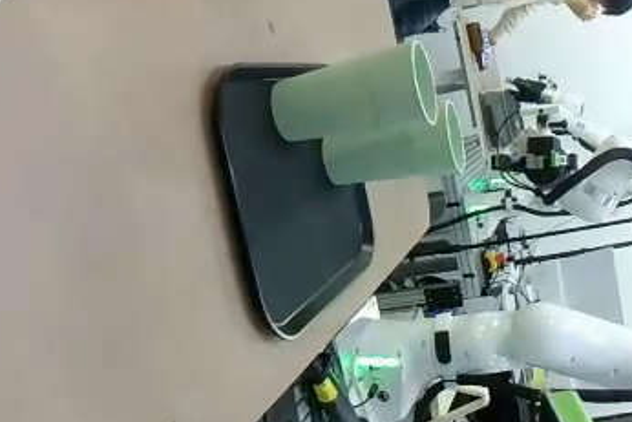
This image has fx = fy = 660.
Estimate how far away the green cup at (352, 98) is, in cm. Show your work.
Actual span ≈ 7.3 cm
Edge pixels: (348, 60), (357, 132)
Span in the image = √((357 - 348)² + (132 - 60)²) = 73 px
Depth = focal length × actual span / span in the image = 660 × 7.3 / 73 = 66.0 cm
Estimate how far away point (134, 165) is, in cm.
44.3
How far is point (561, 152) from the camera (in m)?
1.083
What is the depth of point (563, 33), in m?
3.455
